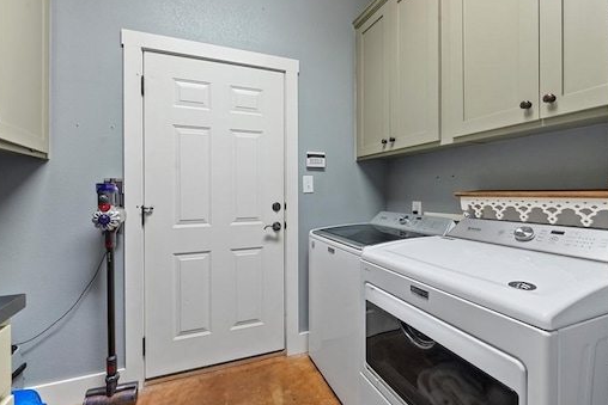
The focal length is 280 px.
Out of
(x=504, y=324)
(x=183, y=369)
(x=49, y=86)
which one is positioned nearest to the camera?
(x=504, y=324)

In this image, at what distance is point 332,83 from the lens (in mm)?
2166

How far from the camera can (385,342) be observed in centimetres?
113

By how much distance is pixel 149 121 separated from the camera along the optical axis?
5.45ft

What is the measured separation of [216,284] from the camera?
6.08 feet

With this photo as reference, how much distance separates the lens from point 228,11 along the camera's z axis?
1.85 meters

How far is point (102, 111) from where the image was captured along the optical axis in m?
1.56

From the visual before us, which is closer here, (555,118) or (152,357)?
(555,118)

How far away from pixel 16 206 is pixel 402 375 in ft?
6.70

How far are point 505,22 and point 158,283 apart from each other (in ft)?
7.28

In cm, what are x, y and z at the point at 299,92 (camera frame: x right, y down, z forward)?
(-4, -81, 206)

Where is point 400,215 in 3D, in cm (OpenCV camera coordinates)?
(67, 9, 202)

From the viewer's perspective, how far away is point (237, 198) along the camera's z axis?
1.90 meters

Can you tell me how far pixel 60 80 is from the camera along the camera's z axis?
4.87 ft

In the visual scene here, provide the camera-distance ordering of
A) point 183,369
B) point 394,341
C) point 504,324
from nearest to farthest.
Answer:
point 504,324
point 394,341
point 183,369

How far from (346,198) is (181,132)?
128 cm

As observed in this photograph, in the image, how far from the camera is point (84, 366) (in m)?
1.55

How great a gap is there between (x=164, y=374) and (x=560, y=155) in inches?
96.5

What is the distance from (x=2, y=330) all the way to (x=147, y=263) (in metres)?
0.96

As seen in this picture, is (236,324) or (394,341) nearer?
(394,341)

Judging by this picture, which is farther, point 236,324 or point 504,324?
point 236,324

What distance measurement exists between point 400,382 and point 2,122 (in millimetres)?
1855

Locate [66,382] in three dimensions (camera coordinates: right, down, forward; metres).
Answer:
(-1.34, 1.02, 1.50)
